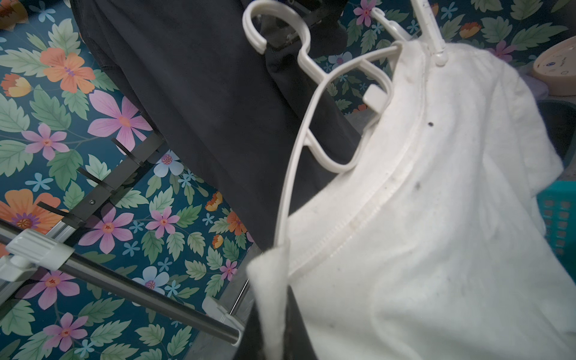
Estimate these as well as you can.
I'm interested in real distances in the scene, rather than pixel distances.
Q: distance between the spot at pixel column 435, row 166 and the spot at pixel column 177, row 23? -> About 40.9 cm
How far does the camera sit from the spot at pixel column 435, row 166? -> About 10.8 cm
What distance is the spot at pixel column 118, row 335 from the camera at? -> About 46.2 cm
What's the camera depth reading for the spot at pixel column 146, row 163? -> About 49.1 cm
